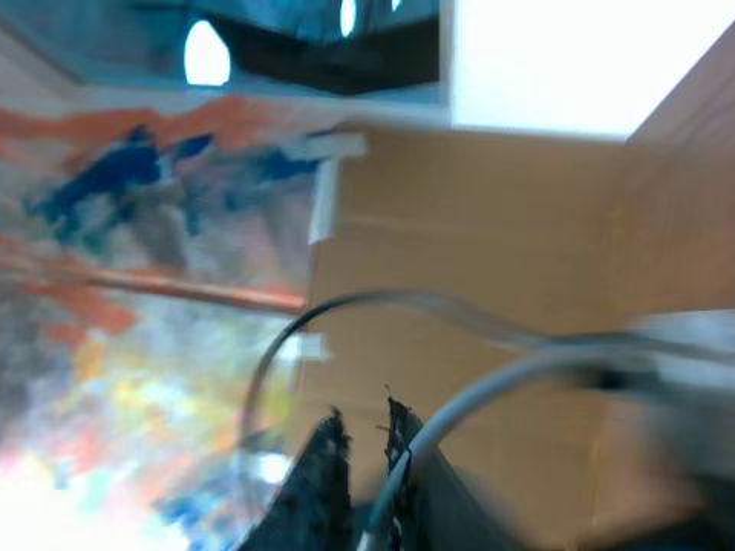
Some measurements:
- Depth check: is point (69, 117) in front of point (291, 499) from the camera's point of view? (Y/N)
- N
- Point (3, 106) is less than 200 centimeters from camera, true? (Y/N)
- Y
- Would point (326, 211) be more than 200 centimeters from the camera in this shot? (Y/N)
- N
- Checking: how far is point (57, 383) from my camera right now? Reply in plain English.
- Point (57, 383) has a depth from the camera of 111.8 centimeters.
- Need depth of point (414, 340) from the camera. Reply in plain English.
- Along the camera's viewing axis, point (414, 340) is 101.4 centimeters out.
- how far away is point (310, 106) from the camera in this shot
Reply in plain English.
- The range from the camera to point (310, 106) is 112.6 centimeters.
